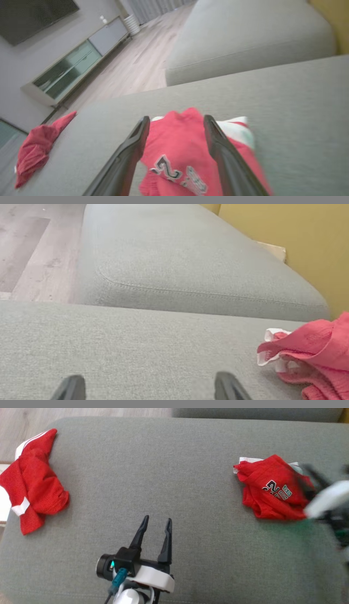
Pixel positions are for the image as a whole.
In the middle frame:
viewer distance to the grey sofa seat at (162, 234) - 88.4cm
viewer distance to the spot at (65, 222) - 231.8cm
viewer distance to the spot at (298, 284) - 81.5cm
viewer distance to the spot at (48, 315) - 39.4cm
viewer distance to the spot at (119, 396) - 26.9cm
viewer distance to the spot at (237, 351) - 38.1cm
